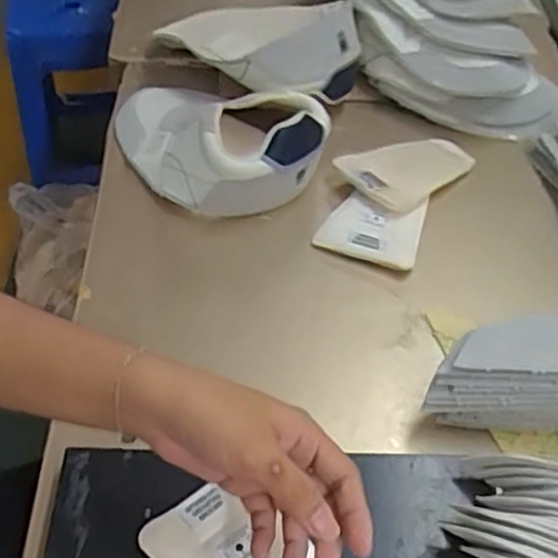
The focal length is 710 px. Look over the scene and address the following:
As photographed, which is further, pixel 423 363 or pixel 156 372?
pixel 423 363

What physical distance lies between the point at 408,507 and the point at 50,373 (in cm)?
25.5

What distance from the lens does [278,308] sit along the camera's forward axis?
1.984ft

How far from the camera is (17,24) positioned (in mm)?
1452

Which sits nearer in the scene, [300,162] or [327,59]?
[300,162]

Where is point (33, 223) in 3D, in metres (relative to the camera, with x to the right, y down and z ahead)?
(-0.432, -0.096, 1.244)

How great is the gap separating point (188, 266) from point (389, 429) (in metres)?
0.229

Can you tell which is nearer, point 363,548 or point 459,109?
point 363,548

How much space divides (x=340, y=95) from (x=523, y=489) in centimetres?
47.0

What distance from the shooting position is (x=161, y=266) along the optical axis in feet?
2.095

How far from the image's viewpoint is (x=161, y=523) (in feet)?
1.455

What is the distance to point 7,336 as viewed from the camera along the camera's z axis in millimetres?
402

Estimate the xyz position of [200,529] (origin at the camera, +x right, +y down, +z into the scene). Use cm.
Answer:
(-5.0, 16.1, 44.0)

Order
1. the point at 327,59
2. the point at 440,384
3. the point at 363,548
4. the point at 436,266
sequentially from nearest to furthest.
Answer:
1. the point at 363,548
2. the point at 440,384
3. the point at 436,266
4. the point at 327,59

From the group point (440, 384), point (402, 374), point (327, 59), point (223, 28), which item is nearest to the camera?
point (440, 384)

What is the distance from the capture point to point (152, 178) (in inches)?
27.80

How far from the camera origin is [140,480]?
1.556 feet

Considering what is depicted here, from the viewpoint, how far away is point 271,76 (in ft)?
2.412

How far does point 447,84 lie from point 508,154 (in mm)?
97

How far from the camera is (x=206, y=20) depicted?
884 mm

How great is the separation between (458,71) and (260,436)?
0.536 m

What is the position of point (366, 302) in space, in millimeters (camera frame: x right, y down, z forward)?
(75, 21, 615)

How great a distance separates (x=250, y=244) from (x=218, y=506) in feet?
0.915
